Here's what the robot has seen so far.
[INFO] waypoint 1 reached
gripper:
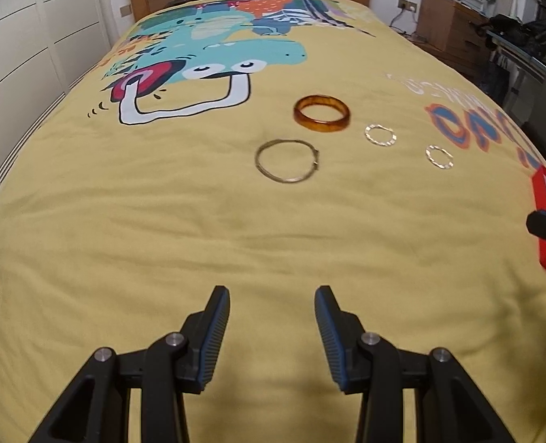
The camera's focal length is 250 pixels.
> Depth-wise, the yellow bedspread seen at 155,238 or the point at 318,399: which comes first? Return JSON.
{"answer": "point at 318,399"}
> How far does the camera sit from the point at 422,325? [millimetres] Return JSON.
{"answer_mm": 157}
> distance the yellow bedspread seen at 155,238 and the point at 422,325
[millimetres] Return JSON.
{"answer_mm": 242}
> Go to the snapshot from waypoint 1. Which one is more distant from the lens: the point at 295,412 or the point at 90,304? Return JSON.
{"answer": "point at 90,304"}
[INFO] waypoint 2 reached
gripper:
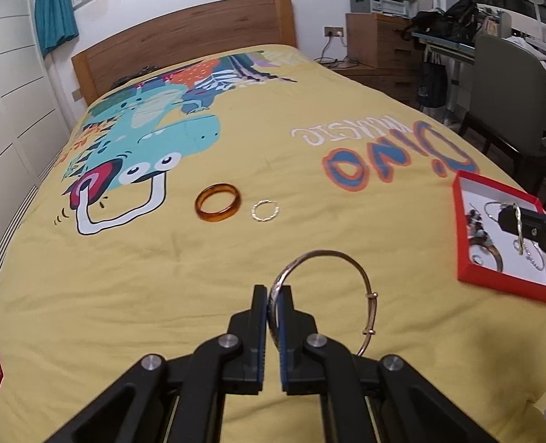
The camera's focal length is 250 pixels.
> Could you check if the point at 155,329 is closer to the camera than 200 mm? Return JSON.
{"answer": false}
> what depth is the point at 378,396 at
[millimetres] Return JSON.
{"answer_mm": 56}
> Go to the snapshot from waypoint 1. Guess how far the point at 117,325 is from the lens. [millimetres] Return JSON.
{"answer_mm": 167}
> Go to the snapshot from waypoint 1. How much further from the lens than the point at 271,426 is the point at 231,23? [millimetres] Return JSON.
{"answer_mm": 620}
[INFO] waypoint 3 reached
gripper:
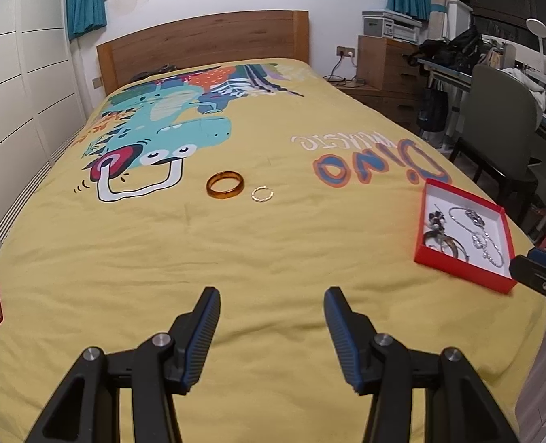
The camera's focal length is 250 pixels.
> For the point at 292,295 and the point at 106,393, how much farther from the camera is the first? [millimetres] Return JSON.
{"answer_mm": 258}
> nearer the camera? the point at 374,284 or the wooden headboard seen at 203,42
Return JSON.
{"answer": "point at 374,284"}
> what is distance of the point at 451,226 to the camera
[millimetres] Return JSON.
{"answer_mm": 386}
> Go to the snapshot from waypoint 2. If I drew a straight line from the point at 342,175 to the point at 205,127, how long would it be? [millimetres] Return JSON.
{"answer_mm": 416}
